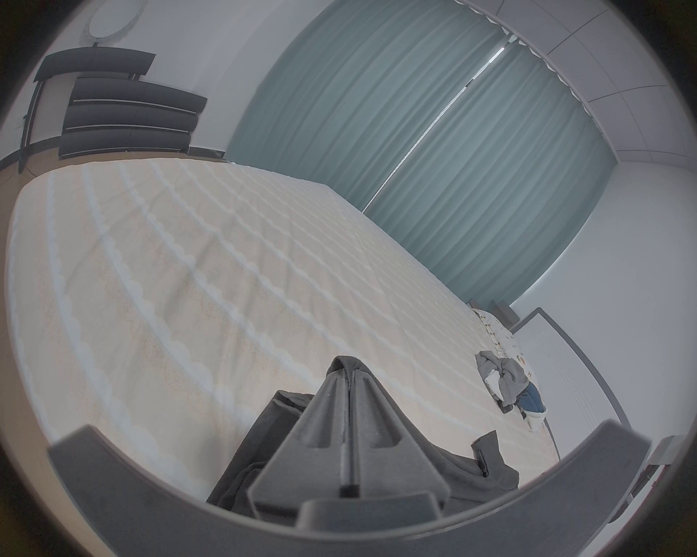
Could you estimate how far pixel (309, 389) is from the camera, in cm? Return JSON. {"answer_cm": 19}
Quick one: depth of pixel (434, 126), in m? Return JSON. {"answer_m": 1.13}
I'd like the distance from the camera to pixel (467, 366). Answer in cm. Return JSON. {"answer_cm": 50}
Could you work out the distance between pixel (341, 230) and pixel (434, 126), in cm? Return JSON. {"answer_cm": 130}
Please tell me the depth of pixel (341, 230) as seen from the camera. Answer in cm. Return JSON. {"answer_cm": 68}
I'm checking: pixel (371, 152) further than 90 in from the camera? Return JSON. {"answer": false}
